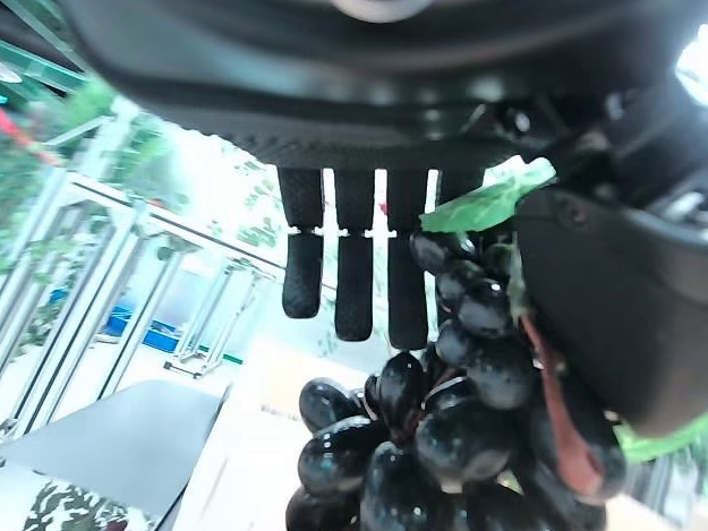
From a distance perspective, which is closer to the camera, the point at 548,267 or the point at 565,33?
the point at 565,33

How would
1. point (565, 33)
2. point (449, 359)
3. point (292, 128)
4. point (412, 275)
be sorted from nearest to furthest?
point (565, 33) → point (292, 128) → point (449, 359) → point (412, 275)

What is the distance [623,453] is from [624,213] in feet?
0.170

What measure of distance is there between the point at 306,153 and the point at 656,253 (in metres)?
0.072

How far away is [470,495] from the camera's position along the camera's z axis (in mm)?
79

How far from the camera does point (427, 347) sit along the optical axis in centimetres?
10.9

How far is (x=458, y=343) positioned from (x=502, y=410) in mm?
20

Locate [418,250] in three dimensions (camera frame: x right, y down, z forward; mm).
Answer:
(21, -5, 111)

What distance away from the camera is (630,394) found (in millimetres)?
70

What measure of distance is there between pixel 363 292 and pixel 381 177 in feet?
0.188

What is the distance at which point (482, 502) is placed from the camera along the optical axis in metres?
0.078

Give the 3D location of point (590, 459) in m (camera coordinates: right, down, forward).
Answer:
(0.050, 0.041, 0.068)

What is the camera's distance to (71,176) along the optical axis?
877 millimetres

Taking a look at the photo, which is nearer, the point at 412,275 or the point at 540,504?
the point at 540,504

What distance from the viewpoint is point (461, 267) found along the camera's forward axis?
0.098m

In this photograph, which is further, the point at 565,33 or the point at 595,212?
the point at 595,212

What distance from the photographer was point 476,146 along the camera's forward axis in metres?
0.071

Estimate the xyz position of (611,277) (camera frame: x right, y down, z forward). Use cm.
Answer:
(5.2, 0.3, 6.7)

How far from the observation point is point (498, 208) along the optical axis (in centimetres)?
9.6

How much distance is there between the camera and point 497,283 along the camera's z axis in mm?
91

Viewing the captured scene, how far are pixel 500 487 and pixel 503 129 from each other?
0.082 m

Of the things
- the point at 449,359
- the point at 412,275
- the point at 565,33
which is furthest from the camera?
the point at 412,275

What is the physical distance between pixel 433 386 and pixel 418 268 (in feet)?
0.151
